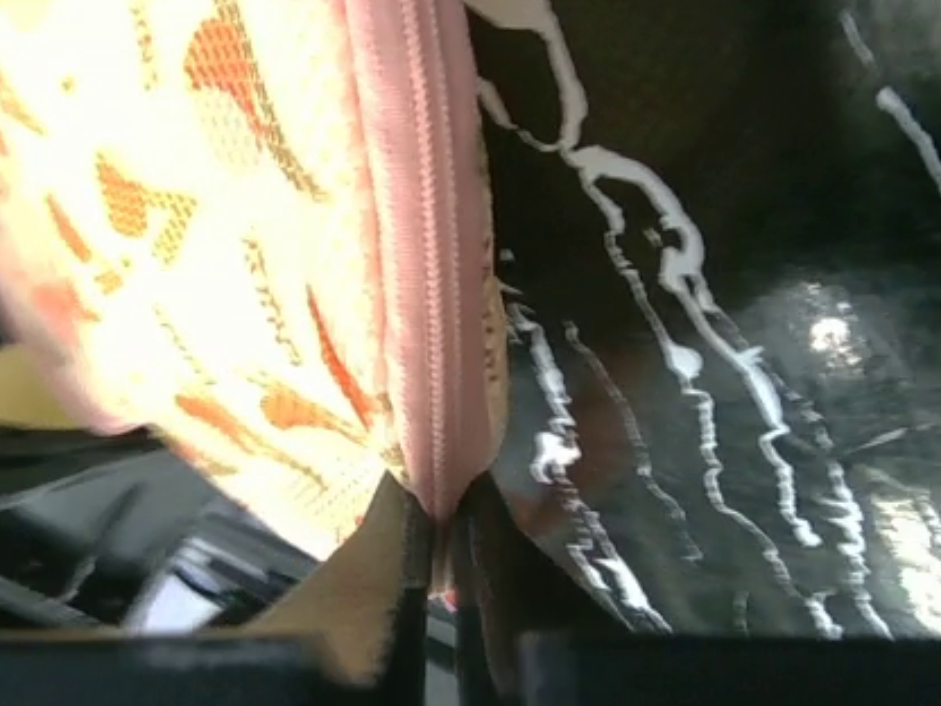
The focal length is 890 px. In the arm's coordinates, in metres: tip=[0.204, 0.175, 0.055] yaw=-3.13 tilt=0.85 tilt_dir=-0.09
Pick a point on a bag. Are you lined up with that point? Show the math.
Bag: pixel (161, 32)
Spot straight below the gripper: (617, 348)
Gap right in the picture ~ -0.070 m
Gap up in the picture ~ 0.053 m
Picture right, in the arm's axes = (cos(yaw), sin(yaw)) = (cos(-3.13), sin(-3.13)) = (-1.000, -0.012)
Picture up, in the arm's axes = (-sin(yaw), cos(yaw)) = (0.012, -1.000)
Move = gap right * picture right + gap up * picture up = -0.070 * (-1.000, -0.012) + 0.053 * (0.012, -1.000) = (0.071, -0.052) m
Goal = tip + move = (0.204, 0.175) + (0.071, -0.052) = (0.275, 0.123) m
Length of the move = sqrt(0.071**2 + (-0.052)**2) = 0.088 m
Lined up (within 0.02 m)? 0.088 >= 0.02, so no
